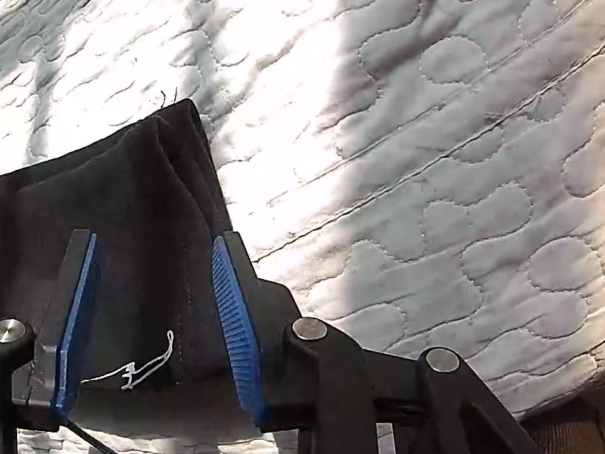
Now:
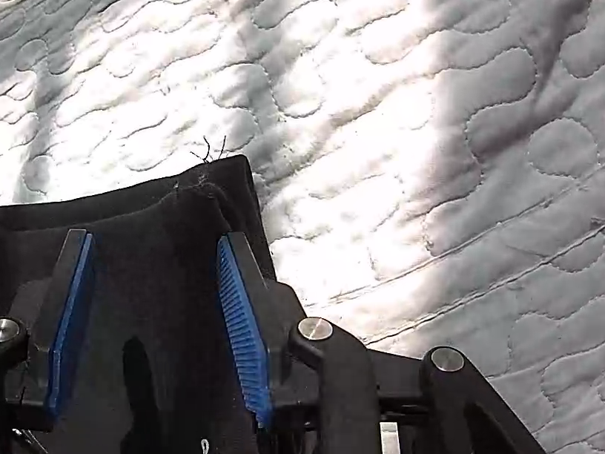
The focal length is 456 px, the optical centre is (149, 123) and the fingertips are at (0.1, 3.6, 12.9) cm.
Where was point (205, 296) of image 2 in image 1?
[167, 219]
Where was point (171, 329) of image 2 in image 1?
[140, 253]
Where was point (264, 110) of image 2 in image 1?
[206, 64]
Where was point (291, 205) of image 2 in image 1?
[231, 136]
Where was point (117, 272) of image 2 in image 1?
[98, 210]
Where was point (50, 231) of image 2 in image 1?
[47, 184]
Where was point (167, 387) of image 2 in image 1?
[138, 299]
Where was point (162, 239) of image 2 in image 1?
[133, 176]
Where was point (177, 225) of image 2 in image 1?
[144, 162]
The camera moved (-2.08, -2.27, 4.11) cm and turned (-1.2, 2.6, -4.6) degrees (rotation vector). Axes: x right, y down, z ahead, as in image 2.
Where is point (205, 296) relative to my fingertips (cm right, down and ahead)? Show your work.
Same point in image 1: (167, 219)
Lens distortion: too large to triangulate
Depth ≈ 12.8 cm
Right of the camera ≈ 1.7 cm
Down from the camera ≈ 5.1 cm
From the fingertips = (right, down, depth) - fingertips = (1.7, 5.1, 12.8) - (0.1, 3.6, 12.9) = (1.6, 1.5, -0.1) cm
Is that point where the fingertips would close? maybe
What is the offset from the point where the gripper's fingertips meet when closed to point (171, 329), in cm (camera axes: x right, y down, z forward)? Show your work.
Same point in image 1: (140, 253)
Lens distortion: too large to triangulate
Depth ≈ 13.1 cm
Right of the camera ≈ 0.7 cm
Down from the camera ≈ 6.4 cm
From the fingertips = (right, down, depth) - fingertips = (0.7, 6.4, 13.1) - (0.1, 3.6, 12.9) = (0.6, 2.8, 0.2) cm
Is that point where the fingertips would close? no
